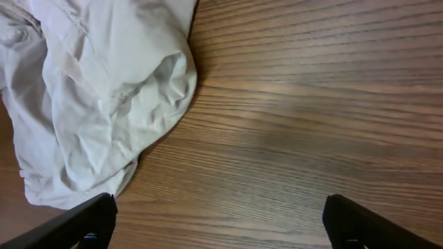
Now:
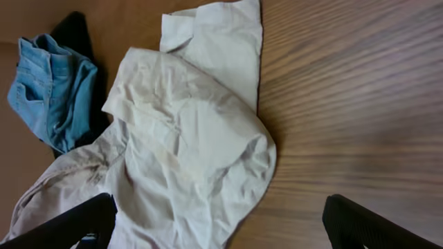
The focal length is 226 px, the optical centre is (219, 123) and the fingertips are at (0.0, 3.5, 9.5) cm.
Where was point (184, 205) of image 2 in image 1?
[80, 119]
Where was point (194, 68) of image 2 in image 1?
out of view
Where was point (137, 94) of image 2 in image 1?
out of view
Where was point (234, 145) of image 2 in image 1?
[149, 58]
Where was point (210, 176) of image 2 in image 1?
[115, 89]
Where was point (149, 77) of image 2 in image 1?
out of view
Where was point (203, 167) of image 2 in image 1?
[109, 80]
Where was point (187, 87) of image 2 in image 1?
out of view
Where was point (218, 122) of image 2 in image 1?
[135, 26]
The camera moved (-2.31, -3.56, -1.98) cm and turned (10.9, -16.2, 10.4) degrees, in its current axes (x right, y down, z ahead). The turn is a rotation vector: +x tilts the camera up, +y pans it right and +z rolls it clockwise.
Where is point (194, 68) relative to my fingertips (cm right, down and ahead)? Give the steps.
Same point in image 1: out of view, so can't triangulate
Depth ≈ 30.3 cm
Right of the camera = (x - centre x) × depth / focal length = (194 - 219) × 30.3 / 226 = -3.4 cm
Down from the camera = (y - centre y) × depth / focal length = (68 - 123) × 30.3 / 226 = -7.4 cm
From the fingertips = (right, down, depth) - fingertips = (-3.4, -7.4, 30.3) - (0.0, 3.5, 9.5) = (-3.4, -10.9, 20.8) cm
Is that point where the fingertips would close? no
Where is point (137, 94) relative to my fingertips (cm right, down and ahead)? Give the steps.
Same point in image 1: out of view, so can't triangulate
Depth ≈ 31.0 cm
Right of the camera = (x - centre x) × depth / focal length = (137 - 219) × 31.0 / 226 = -11.2 cm
Down from the camera = (y - centre y) × depth / focal length = (94 - 123) × 31.0 / 226 = -4.0 cm
From the fingertips = (right, down, depth) - fingertips = (-11.2, -4.0, 31.0) - (0.0, 3.5, 9.5) = (-11.2, -7.5, 21.5) cm
Is that point where the fingertips would close? no
